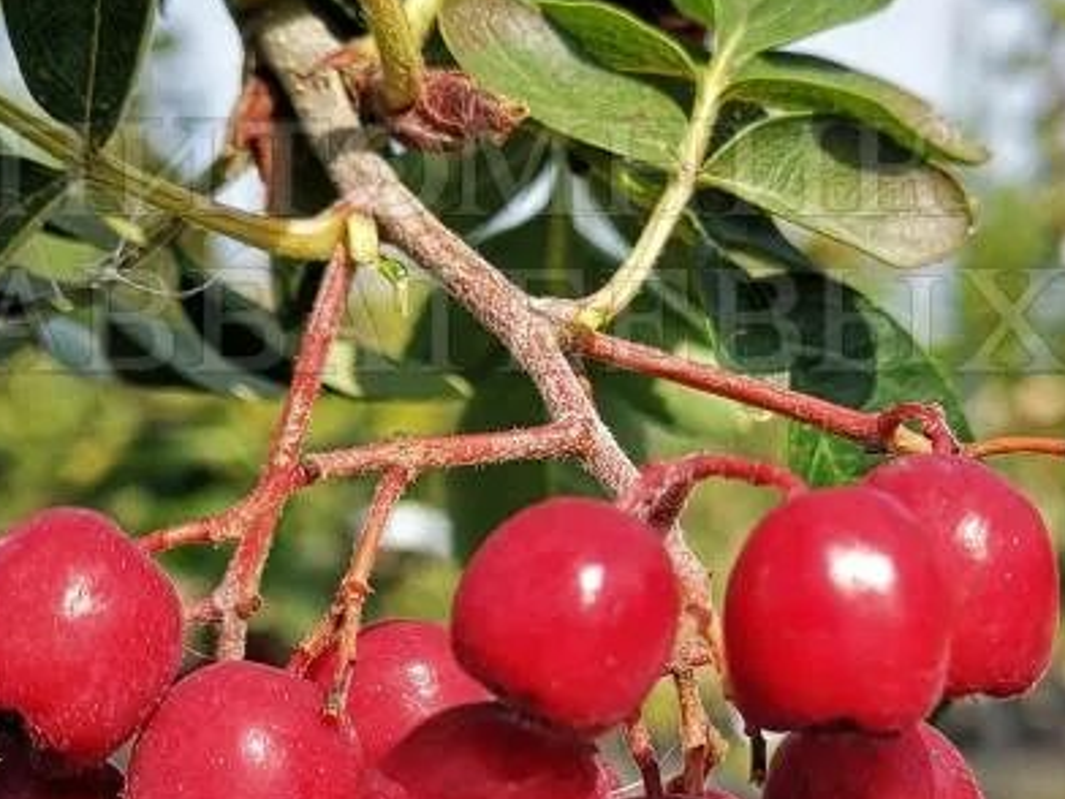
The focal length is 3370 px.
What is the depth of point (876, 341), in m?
0.22
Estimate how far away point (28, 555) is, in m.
0.18
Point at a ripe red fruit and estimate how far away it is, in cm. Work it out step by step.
Location: (61, 640)
Opposite edges: (20, 756), (104, 517)
Size in pixels = sqrt((104 - 20)**2 + (756 - 517)**2) = 253 px
True size ~ 1.3 cm
Distance from the camera = focal length * true size / size in pixels = 3370 * 1.3 / 253 = 17.3 cm
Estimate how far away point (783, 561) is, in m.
0.17
